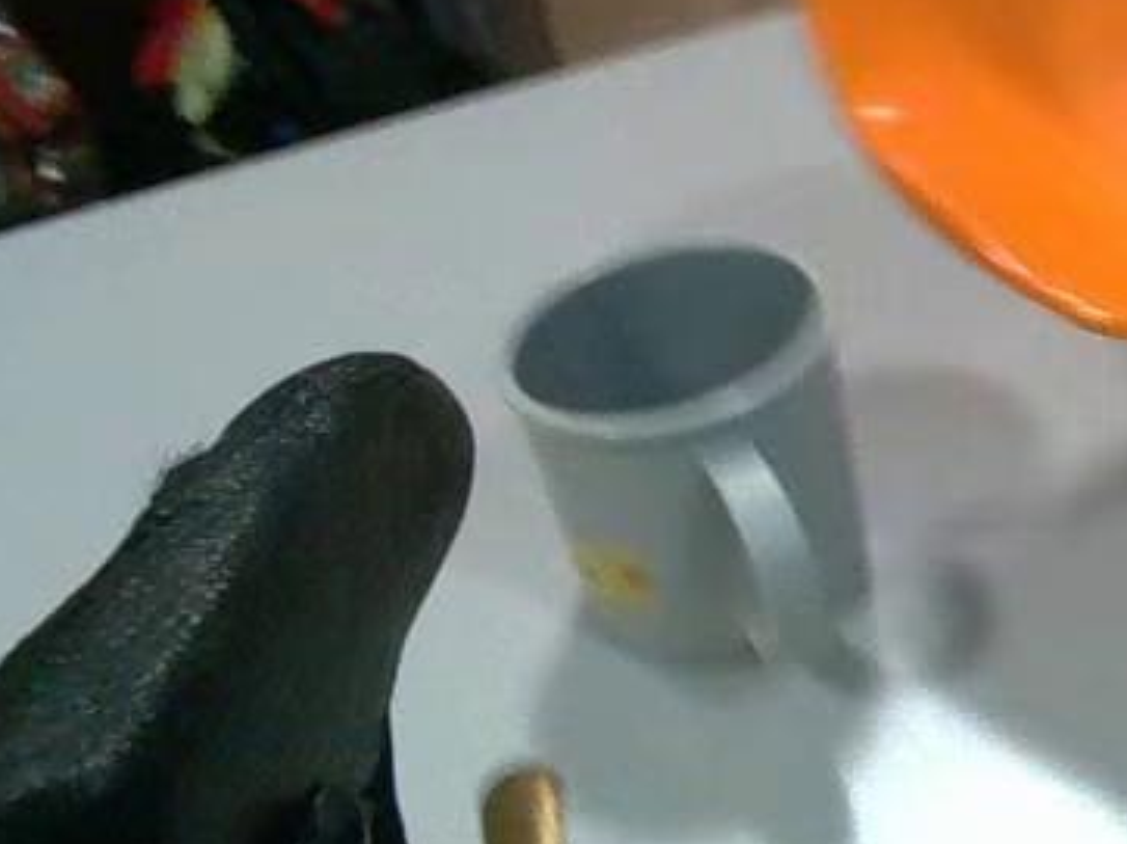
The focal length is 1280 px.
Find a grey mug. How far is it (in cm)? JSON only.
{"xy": [664, 440], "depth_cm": 26.9}
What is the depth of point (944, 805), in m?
0.280
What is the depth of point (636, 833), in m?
0.283
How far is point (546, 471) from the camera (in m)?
0.298
